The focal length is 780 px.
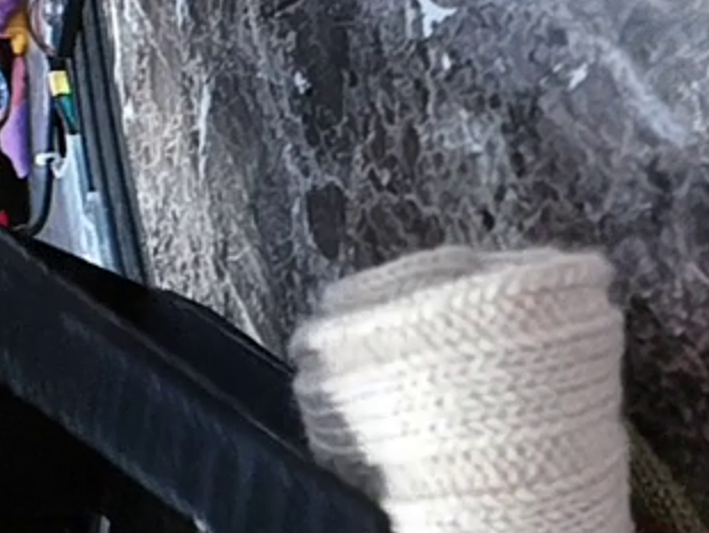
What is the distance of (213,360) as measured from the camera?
134mm

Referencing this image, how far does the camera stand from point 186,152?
0.774ft

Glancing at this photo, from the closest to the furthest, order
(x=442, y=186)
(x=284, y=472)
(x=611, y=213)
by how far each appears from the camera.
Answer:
(x=284, y=472) < (x=611, y=213) < (x=442, y=186)

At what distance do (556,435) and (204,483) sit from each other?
3.3 cm

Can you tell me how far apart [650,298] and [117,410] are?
6.0 cm

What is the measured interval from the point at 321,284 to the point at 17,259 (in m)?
0.09

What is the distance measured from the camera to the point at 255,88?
18.5 centimetres

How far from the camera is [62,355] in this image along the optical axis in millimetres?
75

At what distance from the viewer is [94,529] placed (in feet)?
0.43

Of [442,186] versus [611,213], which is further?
[442,186]

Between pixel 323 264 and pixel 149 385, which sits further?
pixel 323 264

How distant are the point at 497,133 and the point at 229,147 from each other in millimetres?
108

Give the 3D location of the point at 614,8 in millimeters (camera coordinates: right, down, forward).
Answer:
(30, -32, 87)

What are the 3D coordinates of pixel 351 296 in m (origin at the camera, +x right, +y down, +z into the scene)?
(0.000, 0.003, 0.074)

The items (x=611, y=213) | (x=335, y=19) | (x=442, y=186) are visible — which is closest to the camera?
(x=611, y=213)

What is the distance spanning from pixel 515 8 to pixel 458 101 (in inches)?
0.72

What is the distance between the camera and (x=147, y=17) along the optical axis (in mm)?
269

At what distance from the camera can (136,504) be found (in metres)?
0.13

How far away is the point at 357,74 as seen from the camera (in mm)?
141

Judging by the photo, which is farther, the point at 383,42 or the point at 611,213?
the point at 383,42

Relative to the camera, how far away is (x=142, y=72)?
10.96 inches

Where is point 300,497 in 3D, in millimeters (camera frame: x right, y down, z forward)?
(-5, 21, 69)

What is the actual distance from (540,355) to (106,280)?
3.86 inches
